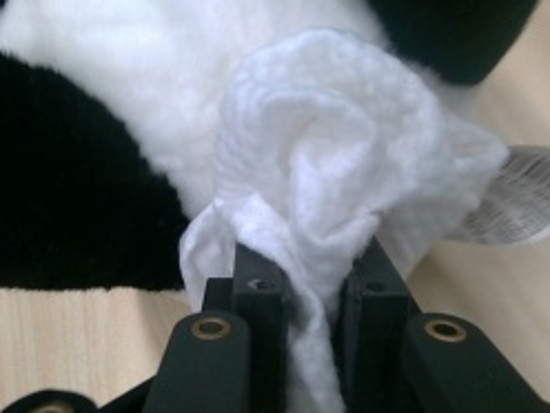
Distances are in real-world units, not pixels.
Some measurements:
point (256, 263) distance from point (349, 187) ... 21 mm
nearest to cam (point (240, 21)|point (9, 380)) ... point (240, 21)
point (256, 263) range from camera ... 85 mm
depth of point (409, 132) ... 88 mm
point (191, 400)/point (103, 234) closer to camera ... point (191, 400)
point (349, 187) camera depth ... 86 mm
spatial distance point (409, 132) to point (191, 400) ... 59 mm
